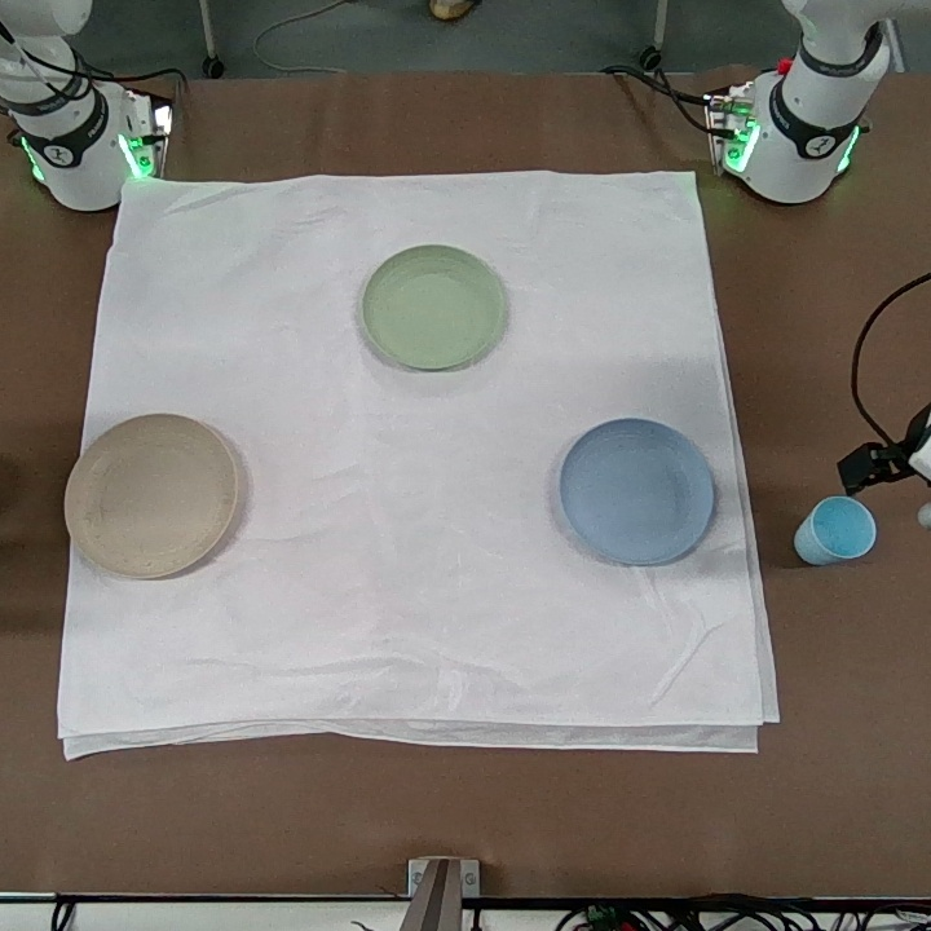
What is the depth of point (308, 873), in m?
0.97
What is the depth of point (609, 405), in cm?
116.2
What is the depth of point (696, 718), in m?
1.01
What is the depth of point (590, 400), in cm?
116.8
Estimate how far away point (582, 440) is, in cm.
112.4
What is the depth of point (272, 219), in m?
1.26
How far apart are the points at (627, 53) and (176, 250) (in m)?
1.75
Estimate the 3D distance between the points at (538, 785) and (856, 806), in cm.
36.5
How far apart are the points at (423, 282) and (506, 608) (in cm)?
48.6
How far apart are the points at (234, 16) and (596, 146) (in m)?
1.64
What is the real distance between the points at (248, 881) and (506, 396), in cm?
67.7
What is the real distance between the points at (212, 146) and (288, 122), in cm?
12.6
